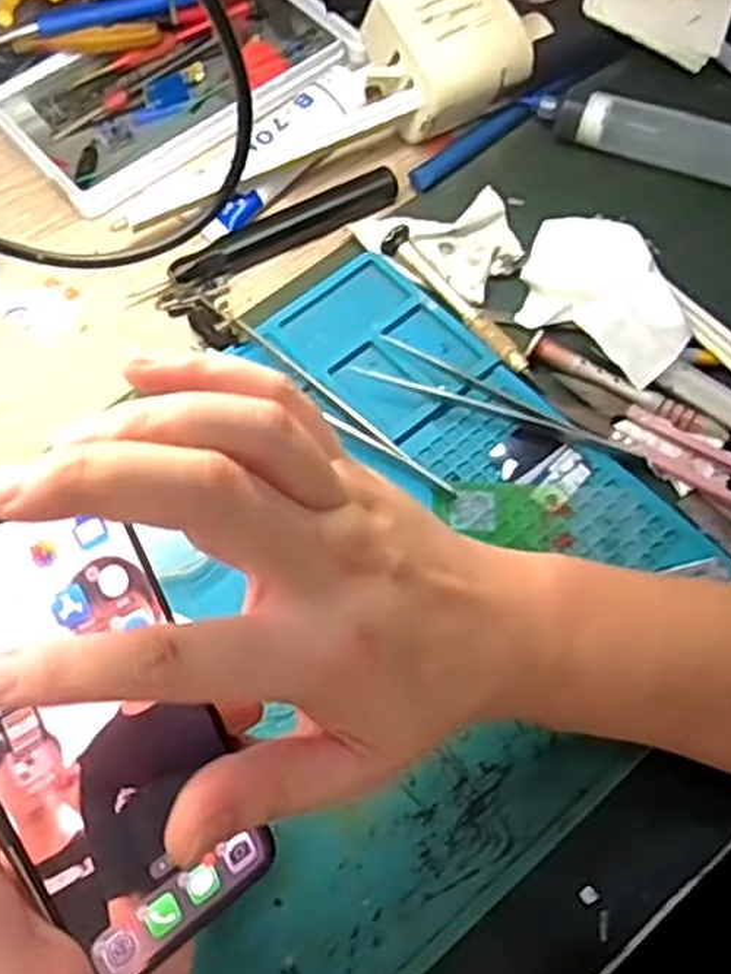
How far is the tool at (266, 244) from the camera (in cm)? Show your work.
Edge pixels: (168, 285), (396, 178)
True size across the view ≈ 12.6 cm
Size in pixels = √((396 - 168)² + (285 - 178)²) = 252 px
Focal length ≈ 890 px
Distance from the camera = focal length × true size / size in pixels = 890 × 12.6 / 252 = 44.5 cm
